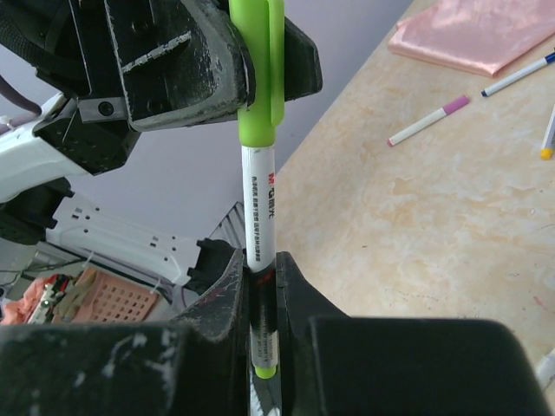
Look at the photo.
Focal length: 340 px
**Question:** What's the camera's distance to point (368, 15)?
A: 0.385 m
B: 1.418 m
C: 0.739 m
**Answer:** C

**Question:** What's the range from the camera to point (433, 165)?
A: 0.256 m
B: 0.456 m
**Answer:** B

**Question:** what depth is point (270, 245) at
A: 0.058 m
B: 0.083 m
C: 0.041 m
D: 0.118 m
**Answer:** D

